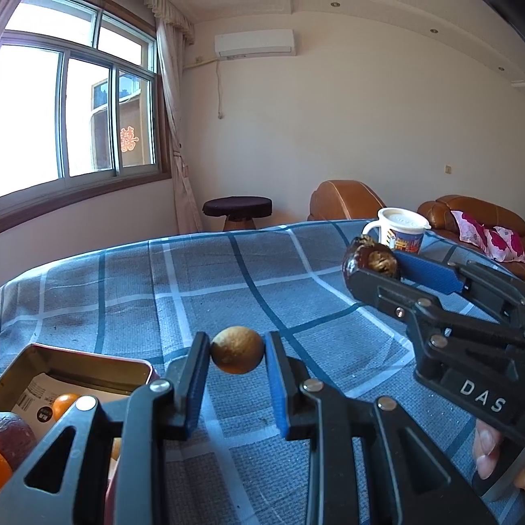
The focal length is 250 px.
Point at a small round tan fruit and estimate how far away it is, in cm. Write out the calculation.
Location: (238, 347)
Opposite edges: (237, 326), (237, 374)
Apparent size = 374 − 326 = 48 px
True size ≈ 2.4 cm
Distance from the camera = focal length × true size ÷ apparent size = 250 × 2.4 ÷ 48 = 12.5 cm
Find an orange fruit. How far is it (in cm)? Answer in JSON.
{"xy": [62, 403], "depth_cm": 13.4}
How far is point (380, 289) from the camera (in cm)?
11.1
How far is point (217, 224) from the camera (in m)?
2.389
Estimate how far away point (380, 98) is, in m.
1.654
